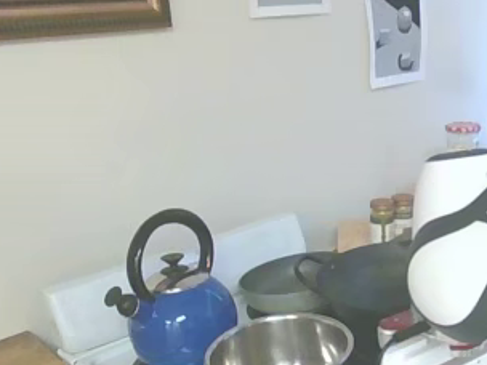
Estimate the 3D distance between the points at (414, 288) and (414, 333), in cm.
11.9
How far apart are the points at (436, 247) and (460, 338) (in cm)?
7.5
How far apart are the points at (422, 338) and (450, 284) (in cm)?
16.2
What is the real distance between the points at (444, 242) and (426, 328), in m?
0.165
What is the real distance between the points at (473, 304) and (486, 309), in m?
0.010
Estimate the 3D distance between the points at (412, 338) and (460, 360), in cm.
7.0
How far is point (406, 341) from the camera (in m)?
0.597
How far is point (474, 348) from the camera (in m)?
0.620
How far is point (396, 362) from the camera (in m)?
0.585
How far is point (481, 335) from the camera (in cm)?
46.8
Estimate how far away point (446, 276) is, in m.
0.459
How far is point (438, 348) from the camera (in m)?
0.606
